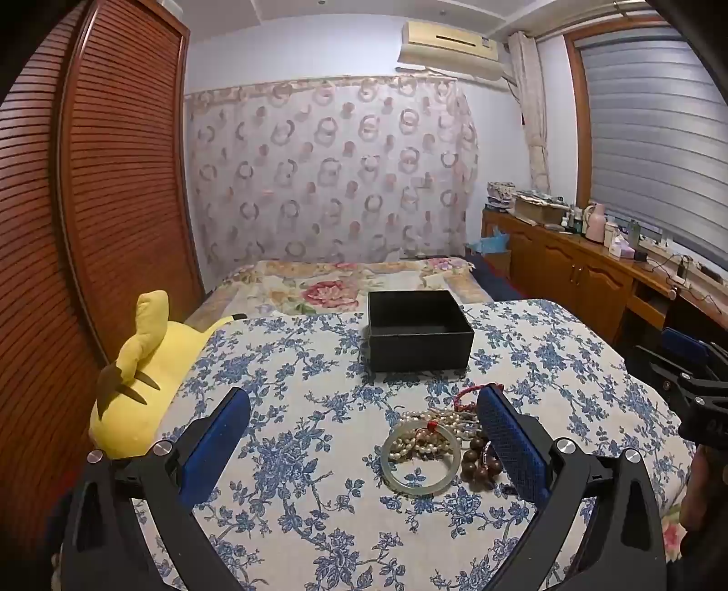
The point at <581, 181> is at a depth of 140 centimeters.
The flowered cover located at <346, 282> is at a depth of 135 centimeters.
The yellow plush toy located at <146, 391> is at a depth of 42 centimeters.
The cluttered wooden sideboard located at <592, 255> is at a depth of 112 centimeters.
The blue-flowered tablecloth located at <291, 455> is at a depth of 24 centimeters.
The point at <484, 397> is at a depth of 10 centimeters.
